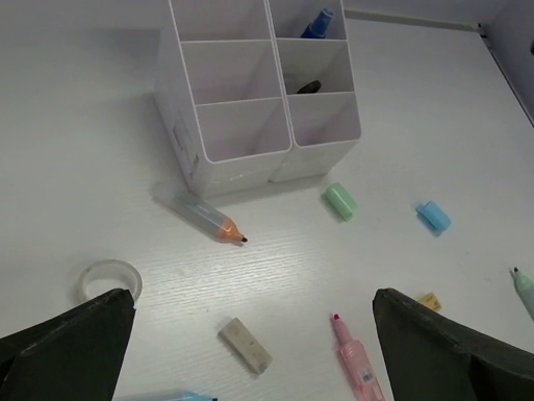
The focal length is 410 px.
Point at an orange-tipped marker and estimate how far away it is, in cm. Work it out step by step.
Position in the image: (210, 220)
Endpoints: (157, 185), (243, 242)
Size in pixels = √((243 - 157)² + (242 - 185)²) = 103 px
Actual size ≈ 10.4 cm
Distance from the camera = focal length × actual size / size in pixels = 410 × 10.4 / 103 = 41.4 cm
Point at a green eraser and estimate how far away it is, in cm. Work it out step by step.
Position in the image: (335, 194)
Endpoints: (329, 186), (353, 215)
Size in pixels = √((353 - 329)² + (215 - 186)²) = 38 px
Actual size ≈ 4.4 cm
Distance from the camera = focal length × actual size / size in pixels = 410 × 4.4 / 38 = 47.5 cm
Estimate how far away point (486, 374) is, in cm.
7.5
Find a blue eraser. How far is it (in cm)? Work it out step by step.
Position in the image: (430, 211)
Endpoints: (422, 204), (446, 228)
Size in pixels = √((446 - 422)² + (228 - 204)²) = 34 px
Actual size ≈ 4.4 cm
Distance from the camera = focal length × actual size / size in pixels = 410 × 4.4 / 34 = 53.1 cm
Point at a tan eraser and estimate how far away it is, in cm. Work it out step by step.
Position in the image: (236, 334)
Endpoints: (227, 325), (267, 368)
Size in pixels = √((267 - 227)² + (368 - 325)²) = 59 px
Actual size ≈ 5.4 cm
Distance from the camera = focal length × actual size / size in pixels = 410 × 5.4 / 59 = 37.5 cm
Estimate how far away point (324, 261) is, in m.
0.451
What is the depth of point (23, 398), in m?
0.085
